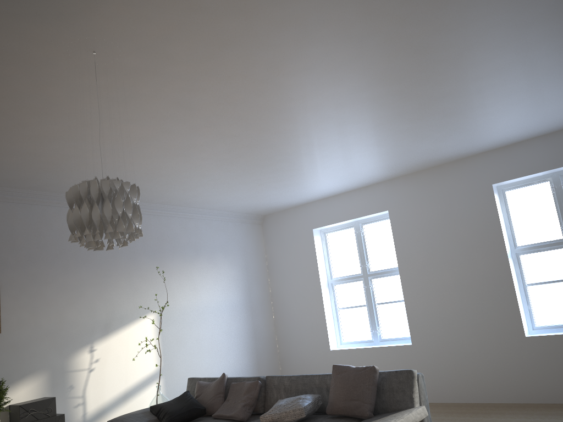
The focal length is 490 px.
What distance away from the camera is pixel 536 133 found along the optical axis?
518 cm

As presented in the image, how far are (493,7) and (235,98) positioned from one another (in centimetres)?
168

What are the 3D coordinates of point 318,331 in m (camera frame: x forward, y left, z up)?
(6.87, -0.52, -1.59)

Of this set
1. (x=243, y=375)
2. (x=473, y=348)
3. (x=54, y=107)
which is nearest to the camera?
(x=54, y=107)

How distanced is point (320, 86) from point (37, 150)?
2.27m

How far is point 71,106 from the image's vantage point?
3.17 m

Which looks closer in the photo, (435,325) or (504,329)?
(504,329)

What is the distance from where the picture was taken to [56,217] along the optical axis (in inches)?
198

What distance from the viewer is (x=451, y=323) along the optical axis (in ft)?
18.9

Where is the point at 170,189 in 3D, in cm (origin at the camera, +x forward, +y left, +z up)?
(541, 123, 33)

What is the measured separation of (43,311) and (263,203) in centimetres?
308

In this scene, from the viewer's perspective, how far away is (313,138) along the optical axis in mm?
4401

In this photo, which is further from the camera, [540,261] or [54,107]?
[540,261]

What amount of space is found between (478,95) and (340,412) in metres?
2.73

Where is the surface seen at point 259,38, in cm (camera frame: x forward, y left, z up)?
(268, 12, 99)

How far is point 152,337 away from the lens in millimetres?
5616

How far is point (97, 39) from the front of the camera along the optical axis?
2.50 metres

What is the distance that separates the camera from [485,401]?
17.9 ft

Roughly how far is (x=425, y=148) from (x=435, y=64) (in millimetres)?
1986

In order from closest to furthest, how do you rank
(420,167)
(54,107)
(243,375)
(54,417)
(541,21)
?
(541,21) → (54,107) → (54,417) → (420,167) → (243,375)

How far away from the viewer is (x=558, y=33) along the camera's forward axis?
308 centimetres

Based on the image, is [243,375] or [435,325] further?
[243,375]

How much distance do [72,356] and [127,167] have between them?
1.98 meters
